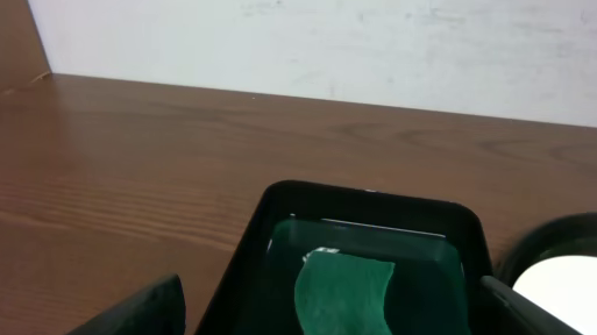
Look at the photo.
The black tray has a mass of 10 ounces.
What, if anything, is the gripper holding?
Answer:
Nothing that can be seen.
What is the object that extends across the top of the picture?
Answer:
It is a white wall.
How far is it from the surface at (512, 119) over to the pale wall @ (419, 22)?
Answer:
~21.8 cm
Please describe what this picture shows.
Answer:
The picture shows a black tray containing a green object on a brown wooden surface, with a round white item in a dark container at the right, a white wall behind, and dark gripper fingers at the bottom.
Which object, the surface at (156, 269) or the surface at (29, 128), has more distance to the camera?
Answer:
the surface at (29, 128)
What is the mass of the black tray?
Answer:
The mass of the black tray is 10 ounces.
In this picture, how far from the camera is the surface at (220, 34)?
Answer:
~57.5 cm
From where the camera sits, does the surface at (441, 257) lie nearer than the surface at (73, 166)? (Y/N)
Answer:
Y
